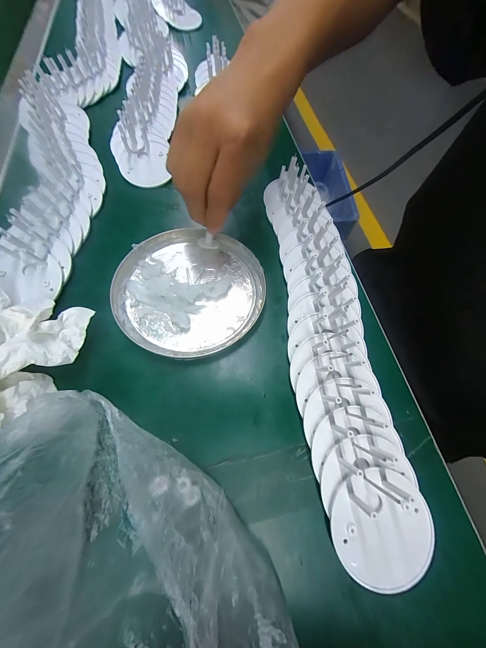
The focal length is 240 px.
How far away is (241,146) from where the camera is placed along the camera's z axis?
0.157m

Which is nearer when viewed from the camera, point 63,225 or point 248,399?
point 248,399

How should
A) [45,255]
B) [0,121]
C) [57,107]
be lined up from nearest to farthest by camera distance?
[45,255] < [57,107] < [0,121]

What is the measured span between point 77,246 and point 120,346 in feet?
0.360

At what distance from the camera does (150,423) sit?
169 mm

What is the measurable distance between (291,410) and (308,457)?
0.033 meters

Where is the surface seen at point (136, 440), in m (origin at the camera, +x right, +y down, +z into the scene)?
(-0.063, 0.068, 0.141)

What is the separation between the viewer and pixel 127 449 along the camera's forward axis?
136 mm

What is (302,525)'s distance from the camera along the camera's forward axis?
0.488 ft

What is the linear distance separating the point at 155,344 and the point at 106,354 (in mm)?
38

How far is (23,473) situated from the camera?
103 mm

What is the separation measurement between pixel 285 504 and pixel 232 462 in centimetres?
4.2

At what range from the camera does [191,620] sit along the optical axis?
113 mm

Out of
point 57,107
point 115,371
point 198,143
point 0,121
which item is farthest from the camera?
point 0,121

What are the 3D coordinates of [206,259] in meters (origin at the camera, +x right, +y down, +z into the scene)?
(-0.035, -0.063, 0.233)

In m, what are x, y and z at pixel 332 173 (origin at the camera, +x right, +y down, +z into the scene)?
(0.417, -0.704, 1.124)

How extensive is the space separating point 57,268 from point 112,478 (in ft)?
0.568

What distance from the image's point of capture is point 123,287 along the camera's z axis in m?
0.211

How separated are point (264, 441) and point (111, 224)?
0.246m

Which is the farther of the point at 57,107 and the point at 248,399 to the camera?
the point at 57,107

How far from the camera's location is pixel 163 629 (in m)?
0.125

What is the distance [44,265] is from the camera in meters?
0.203
